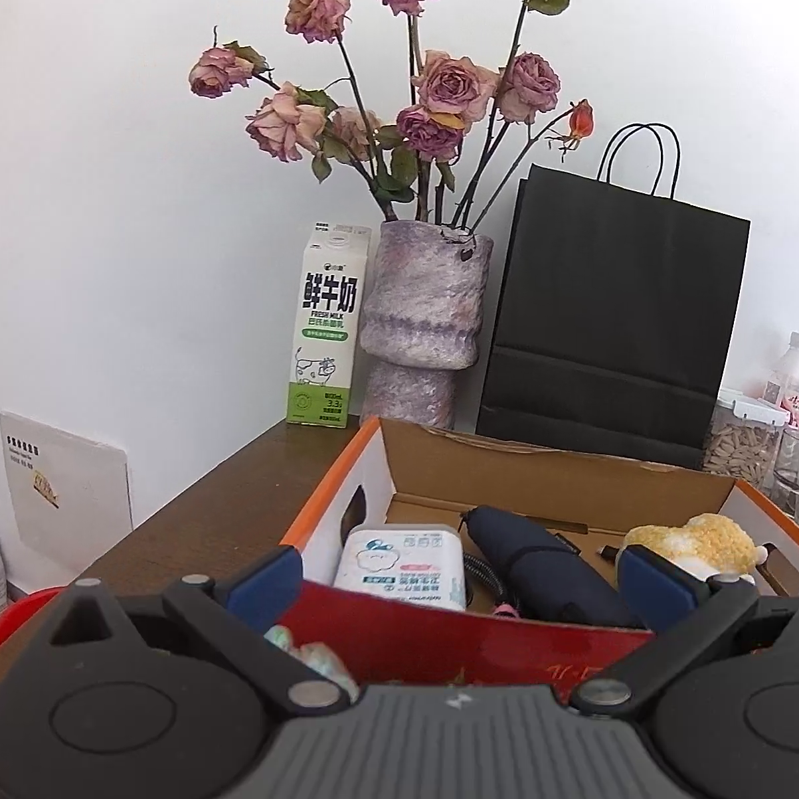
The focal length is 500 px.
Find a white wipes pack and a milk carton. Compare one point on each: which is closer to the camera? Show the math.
White wipes pack: at (409, 567), depth ~ 22.9 cm
Milk carton: at (326, 328), depth ~ 52.6 cm
Comparison: 22.9 < 52.6
Closer to the camera: white wipes pack
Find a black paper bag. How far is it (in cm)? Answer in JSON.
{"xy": [612, 315], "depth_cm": 49.0}
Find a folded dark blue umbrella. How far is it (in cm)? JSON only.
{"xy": [532, 564], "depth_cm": 27.3}
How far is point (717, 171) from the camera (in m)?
0.525
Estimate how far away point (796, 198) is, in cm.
51.9
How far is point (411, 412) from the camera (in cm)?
53.2
